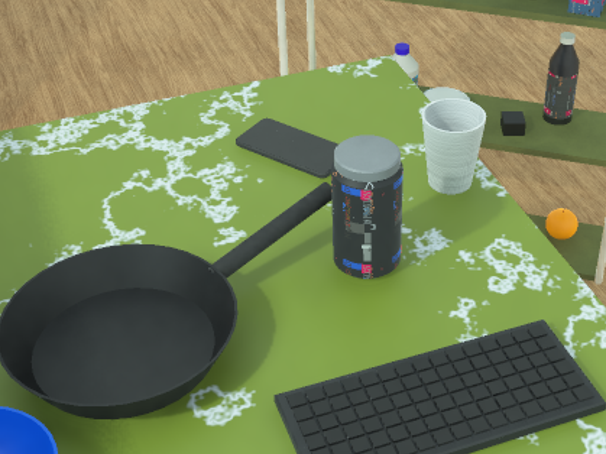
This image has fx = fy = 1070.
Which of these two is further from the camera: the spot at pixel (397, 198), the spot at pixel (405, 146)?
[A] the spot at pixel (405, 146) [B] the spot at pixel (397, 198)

A

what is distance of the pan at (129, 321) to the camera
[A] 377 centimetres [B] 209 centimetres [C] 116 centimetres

C

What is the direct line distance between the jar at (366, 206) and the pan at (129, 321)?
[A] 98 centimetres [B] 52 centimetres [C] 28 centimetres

C

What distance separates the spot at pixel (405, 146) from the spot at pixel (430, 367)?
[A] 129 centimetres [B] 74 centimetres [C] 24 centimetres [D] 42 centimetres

D

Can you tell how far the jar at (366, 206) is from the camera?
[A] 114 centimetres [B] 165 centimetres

A

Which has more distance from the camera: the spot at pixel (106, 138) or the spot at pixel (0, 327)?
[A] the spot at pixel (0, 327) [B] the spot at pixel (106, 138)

B

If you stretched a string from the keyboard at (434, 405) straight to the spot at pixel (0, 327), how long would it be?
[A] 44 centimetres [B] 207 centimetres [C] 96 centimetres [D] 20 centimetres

A

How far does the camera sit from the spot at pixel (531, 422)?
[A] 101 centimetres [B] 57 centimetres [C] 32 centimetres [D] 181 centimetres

A

